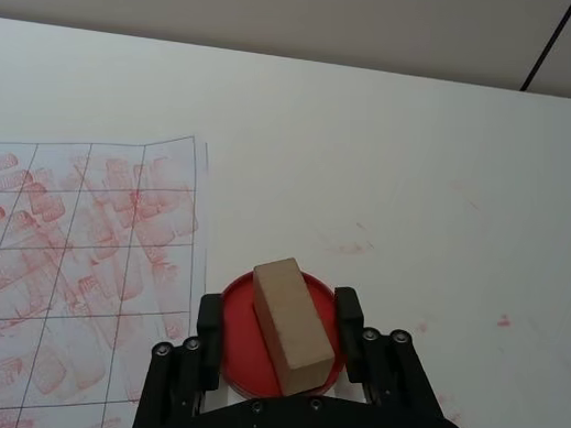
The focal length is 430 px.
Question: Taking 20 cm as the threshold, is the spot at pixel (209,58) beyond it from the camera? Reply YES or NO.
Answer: YES

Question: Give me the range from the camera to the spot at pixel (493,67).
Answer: approximately 36.3 cm

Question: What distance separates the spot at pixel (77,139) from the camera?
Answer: approximately 25.3 cm

